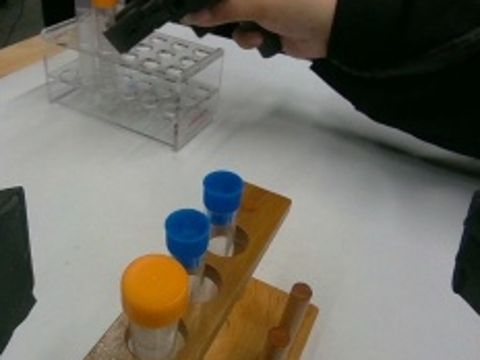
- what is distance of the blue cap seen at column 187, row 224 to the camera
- 6.4 inches
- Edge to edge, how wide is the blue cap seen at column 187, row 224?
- 0.6 inches
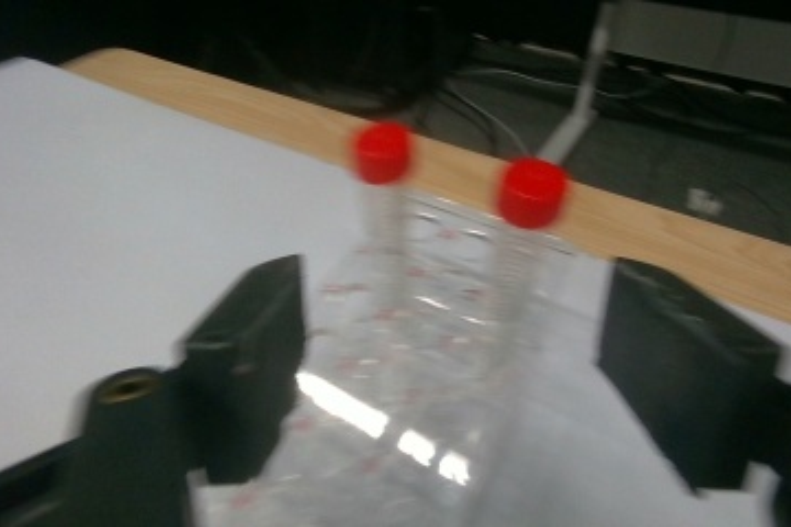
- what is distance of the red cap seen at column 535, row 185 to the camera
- 5.2 inches
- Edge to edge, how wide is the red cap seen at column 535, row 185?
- 0.7 inches
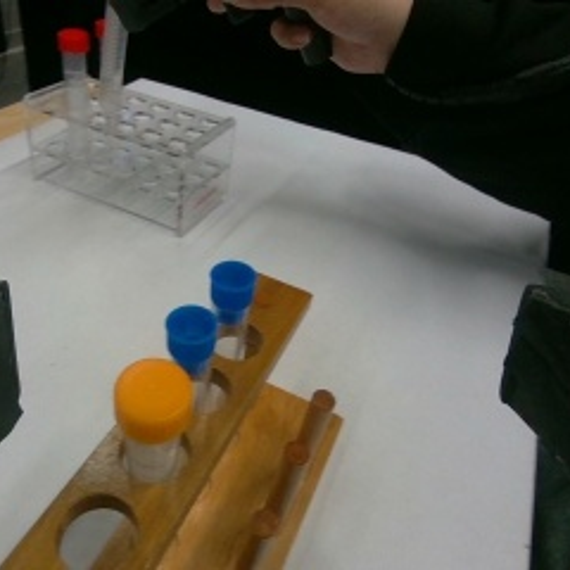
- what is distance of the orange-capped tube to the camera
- 5.3 inches
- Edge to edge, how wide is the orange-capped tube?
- 0.8 inches
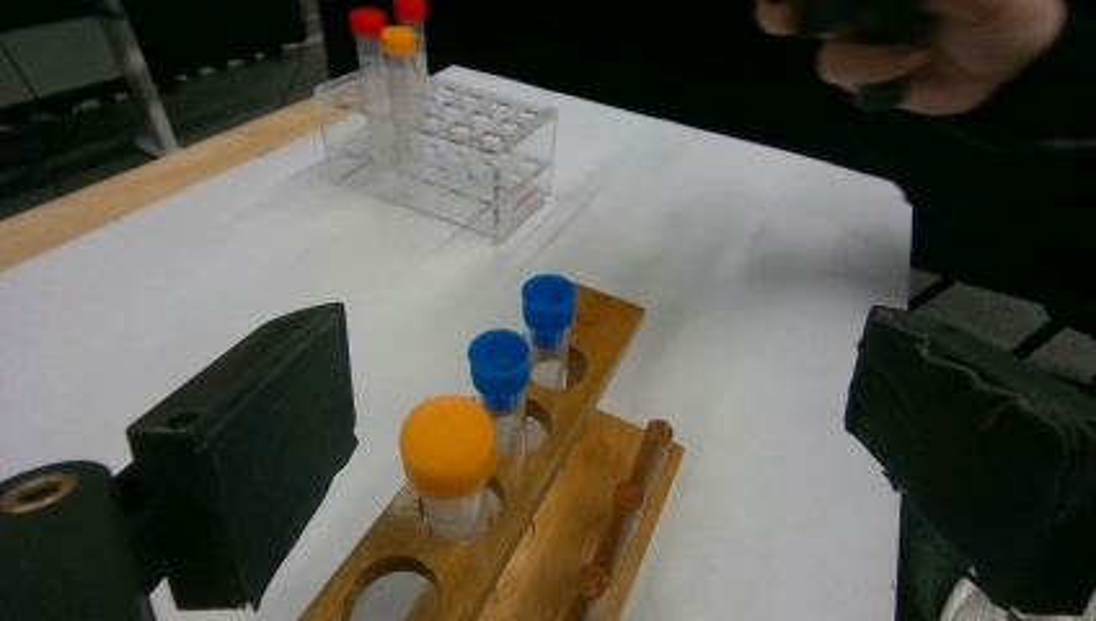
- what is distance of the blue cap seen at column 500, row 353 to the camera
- 5.8 inches
